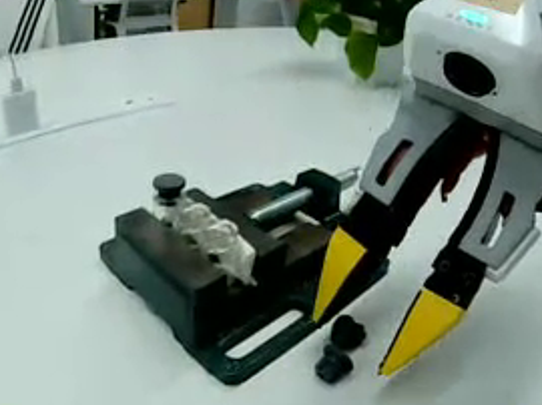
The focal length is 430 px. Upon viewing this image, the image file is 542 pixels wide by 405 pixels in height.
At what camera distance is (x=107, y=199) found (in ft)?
1.10

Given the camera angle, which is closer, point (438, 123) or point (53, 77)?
point (438, 123)

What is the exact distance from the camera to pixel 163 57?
2.837 feet

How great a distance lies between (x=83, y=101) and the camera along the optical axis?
0.56 metres

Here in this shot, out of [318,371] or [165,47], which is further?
[165,47]

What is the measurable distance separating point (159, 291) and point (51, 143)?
30.7 cm

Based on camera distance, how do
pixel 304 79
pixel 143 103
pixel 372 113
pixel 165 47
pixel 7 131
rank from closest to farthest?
pixel 7 131 → pixel 143 103 → pixel 372 113 → pixel 304 79 → pixel 165 47

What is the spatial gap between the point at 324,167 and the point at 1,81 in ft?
2.14

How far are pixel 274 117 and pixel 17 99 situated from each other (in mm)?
328

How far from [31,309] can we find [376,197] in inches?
8.09

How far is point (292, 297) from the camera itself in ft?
0.80

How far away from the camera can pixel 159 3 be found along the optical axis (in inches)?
124.30

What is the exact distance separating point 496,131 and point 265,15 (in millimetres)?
1617

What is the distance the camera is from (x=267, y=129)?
0.52 metres

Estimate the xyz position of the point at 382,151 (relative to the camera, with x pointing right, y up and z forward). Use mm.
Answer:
(57, 27, 211)

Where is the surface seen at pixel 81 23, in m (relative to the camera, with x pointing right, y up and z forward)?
(-0.572, 0.567, 1.137)

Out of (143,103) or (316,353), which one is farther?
(143,103)

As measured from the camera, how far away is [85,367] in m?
0.19

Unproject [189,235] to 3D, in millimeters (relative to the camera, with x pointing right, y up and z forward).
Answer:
(-43, -17, 223)

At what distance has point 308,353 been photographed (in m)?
0.22

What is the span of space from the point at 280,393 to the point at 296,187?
15.4 centimetres

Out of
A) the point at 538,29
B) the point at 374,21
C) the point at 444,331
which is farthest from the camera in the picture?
the point at 374,21

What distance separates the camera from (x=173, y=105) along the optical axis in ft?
1.87
